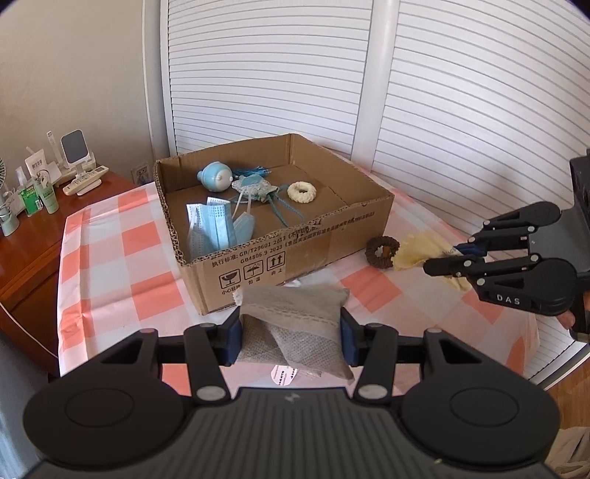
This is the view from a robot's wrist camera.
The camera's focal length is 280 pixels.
The point at (262, 195) — depth?
Answer: 0.380 m
Compare the depth of the open cardboard box located at (302, 251) and the cream scrunchie located at (302, 192). Which is farther?
Answer: The cream scrunchie
Tell me the distance from the viewpoint to the grey fabric pouch located at (295, 324).
Answer: 0.126 m
